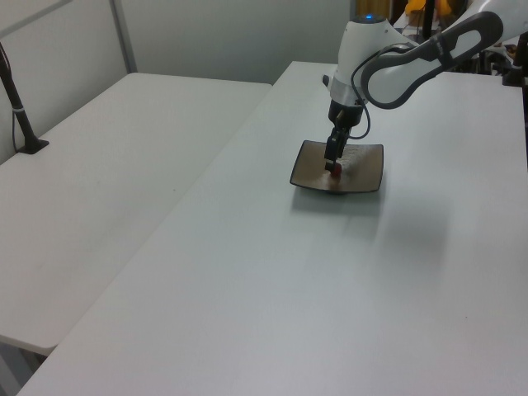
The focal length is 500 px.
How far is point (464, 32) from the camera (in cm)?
86.0
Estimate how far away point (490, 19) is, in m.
0.841
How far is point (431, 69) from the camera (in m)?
0.904
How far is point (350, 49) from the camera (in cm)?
101.9
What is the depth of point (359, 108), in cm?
111.0
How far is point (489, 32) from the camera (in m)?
0.850
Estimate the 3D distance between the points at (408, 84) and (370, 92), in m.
0.071
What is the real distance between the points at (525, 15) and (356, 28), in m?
0.299
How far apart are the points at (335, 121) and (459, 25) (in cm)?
34.1
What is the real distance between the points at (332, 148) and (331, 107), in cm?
9.2
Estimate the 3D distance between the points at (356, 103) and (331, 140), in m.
0.098
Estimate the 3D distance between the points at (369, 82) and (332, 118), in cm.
19.1
